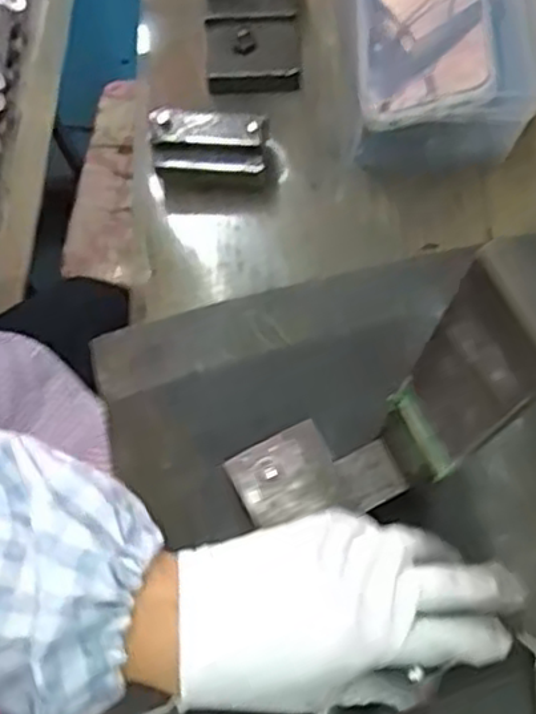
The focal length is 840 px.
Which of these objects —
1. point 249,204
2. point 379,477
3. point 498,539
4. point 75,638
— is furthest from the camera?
point 249,204

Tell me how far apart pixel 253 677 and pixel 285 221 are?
295mm

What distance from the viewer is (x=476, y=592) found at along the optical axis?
38.1cm

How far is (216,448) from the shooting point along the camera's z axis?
1.582ft

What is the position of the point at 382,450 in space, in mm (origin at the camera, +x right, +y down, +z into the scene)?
(59, 48, 435)

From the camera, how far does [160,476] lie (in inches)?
18.82

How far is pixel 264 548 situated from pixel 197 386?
0.143 meters

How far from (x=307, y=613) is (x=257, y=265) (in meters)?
0.240

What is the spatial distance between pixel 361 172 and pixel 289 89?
0.079 metres

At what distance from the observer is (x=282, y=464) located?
441 millimetres

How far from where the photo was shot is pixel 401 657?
367 millimetres

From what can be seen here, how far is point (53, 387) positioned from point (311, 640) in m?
0.366

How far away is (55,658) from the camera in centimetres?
33.0

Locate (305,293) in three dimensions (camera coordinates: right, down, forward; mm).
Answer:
(23, -40, 521)

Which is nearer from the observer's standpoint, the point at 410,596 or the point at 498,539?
the point at 410,596

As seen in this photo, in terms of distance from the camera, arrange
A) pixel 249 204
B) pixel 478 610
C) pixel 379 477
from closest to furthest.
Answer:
pixel 478 610 → pixel 379 477 → pixel 249 204

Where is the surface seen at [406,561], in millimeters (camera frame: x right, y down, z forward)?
(63, 92, 380)

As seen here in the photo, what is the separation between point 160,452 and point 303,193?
19.5 cm

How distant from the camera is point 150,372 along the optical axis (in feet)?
1.680

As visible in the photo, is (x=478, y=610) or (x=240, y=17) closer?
(x=478, y=610)

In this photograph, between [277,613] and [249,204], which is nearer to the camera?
[277,613]

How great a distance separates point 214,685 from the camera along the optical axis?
358mm

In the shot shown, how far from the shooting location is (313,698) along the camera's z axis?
372mm
